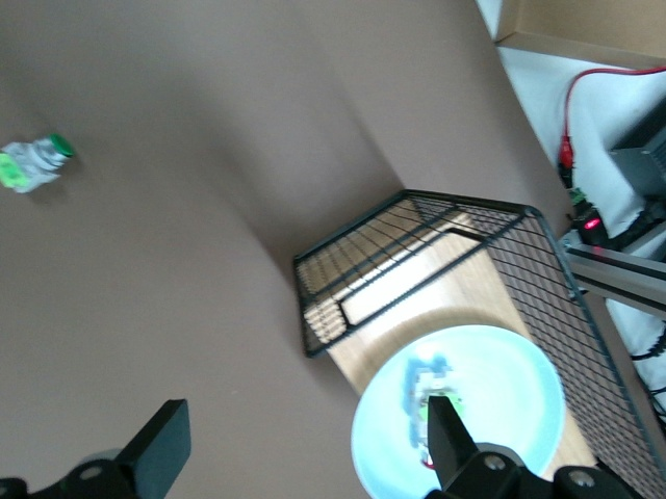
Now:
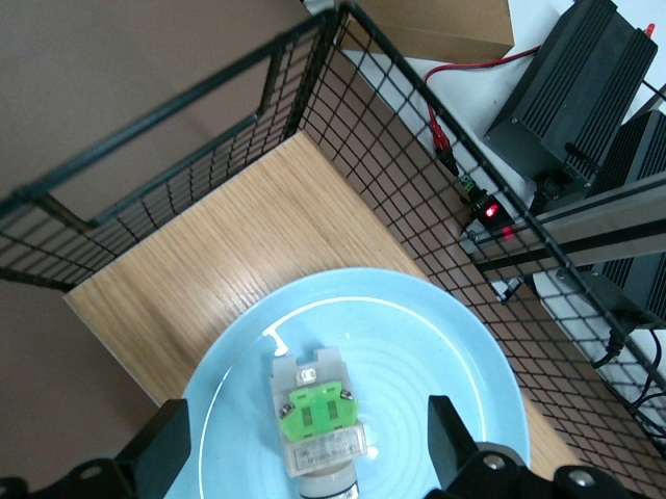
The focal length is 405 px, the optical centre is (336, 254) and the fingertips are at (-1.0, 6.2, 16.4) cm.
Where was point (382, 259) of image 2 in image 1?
[497, 308]
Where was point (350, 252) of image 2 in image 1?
[476, 302]
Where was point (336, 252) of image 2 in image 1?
[468, 301]
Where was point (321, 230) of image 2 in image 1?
[461, 287]
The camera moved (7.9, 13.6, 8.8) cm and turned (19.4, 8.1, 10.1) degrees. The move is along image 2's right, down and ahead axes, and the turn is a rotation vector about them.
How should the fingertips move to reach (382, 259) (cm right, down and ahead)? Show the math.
In image 1: (497, 308)
Lens distortion: small
With the camera's turn undone = (497, 308) rotated by (-19.4, -8.1, -10.1) degrees = (465, 426)
Disparity in y = 426 − 259 = 167 px
Pixels from centre = 426 − 254 = 172 px
Depth = (focal length × move down − pixels from centre × move ahead) ÷ disparity = (405 × 13.6 − 172 × 8.8) ÷ 167 = (5508 − 1513.6) ÷ 167 = 3994.4 ÷ 167 = 23.9 cm
Right of the camera = (x − centre x) × depth ÷ focal length = (382 − 336) × 23.9 ÷ 405 = 2.7 cm
Down from the camera = (y − centre y) × depth ÷ focal length = (259 − 254) × 23.9 ÷ 405 = 0.3 cm
From the fingertips = (right, down, depth) − fingertips = (2.7, 0.3, 23.9) − (-1.0, 6.2, 16.4) = (3.7, -5.9, 7.5) cm
Would the fingertips close on that exact spot? no
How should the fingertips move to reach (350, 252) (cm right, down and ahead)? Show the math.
In image 1: (476, 302)
Lens distortion: small
With the camera's turn undone = (476, 302) rotated by (-19.4, -8.1, -10.1) degrees = (443, 424)
Disparity in y = 424 − 252 = 172 px
Pixels from centre = 424 − 254 = 170 px
Depth = (focal length × move down − pixels from centre × move ahead) ÷ disparity = (405 × 13.6 − 170 × 8.8) ÷ 172 = (5508 − 1496) ÷ 172 = 4012 ÷ 172 = 23.3 cm
Right of the camera = (x − centre x) × depth ÷ focal length = (350 − 336) × 23.3 ÷ 405 = 0.8 cm
Down from the camera = (y − centre y) × depth ÷ focal length = (252 − 254) × 23.3 ÷ 405 = -0.1 cm
From the fingertips = (right, down, depth) − fingertips = (0.8, -0.1, 23.3) − (-1.0, 6.2, 16.4) = (1.8, -6.3, 6.9) cm
Would the fingertips close on that exact spot? no
